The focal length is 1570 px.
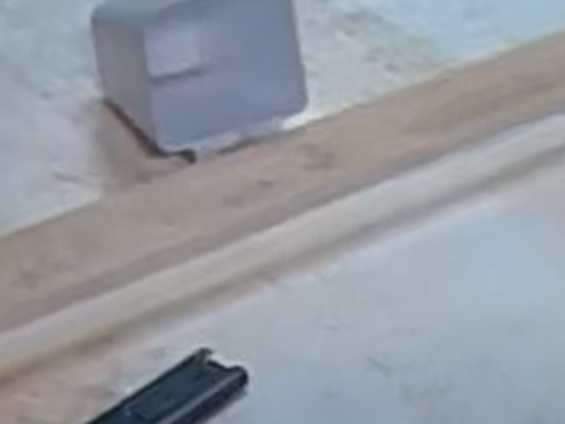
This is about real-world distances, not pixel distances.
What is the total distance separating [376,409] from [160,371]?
12.2cm

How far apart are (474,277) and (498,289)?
19 mm

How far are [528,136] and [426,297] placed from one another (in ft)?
0.648

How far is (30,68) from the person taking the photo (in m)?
1.137

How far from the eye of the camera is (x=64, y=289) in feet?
2.955

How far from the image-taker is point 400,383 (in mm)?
879

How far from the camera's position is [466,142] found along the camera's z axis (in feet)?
3.486

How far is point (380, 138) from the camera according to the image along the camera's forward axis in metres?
1.046

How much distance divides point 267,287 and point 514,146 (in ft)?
0.771

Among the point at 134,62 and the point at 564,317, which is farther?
the point at 134,62

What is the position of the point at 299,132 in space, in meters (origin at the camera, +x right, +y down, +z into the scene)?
(0.011, -0.052, 1.040)

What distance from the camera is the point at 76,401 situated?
0.853 m

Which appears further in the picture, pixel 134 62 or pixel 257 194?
pixel 134 62

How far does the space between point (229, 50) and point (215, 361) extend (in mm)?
285

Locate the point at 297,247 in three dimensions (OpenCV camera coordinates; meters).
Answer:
(0.009, 0.022, 0.951)

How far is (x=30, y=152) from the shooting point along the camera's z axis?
1.046m

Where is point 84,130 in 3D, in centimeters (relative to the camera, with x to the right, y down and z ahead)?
(-13.5, -5.6, 107.2)

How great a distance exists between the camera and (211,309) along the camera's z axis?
35.51 inches

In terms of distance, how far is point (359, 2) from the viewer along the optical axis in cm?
123.3

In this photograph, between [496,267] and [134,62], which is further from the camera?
[134,62]
